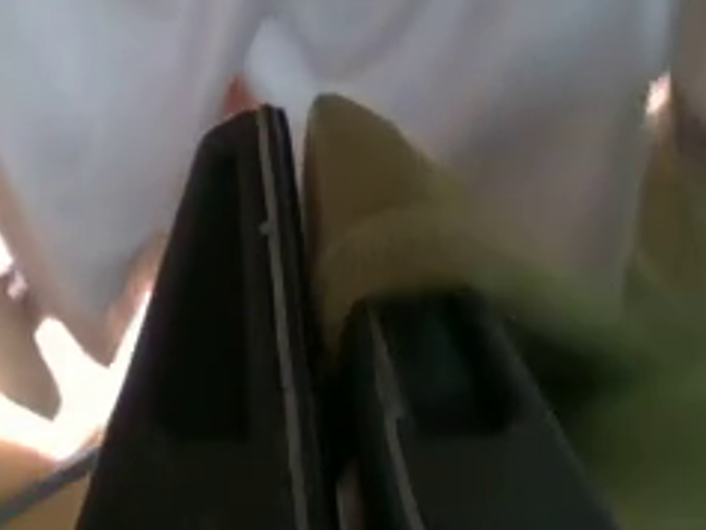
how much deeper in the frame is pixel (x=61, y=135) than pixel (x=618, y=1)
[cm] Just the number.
18.3
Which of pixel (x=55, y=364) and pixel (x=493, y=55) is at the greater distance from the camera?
pixel (x=55, y=364)
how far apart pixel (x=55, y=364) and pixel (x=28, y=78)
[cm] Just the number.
44.0
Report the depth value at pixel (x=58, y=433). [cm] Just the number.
106.0
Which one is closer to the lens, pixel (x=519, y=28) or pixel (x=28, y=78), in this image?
pixel (x=519, y=28)
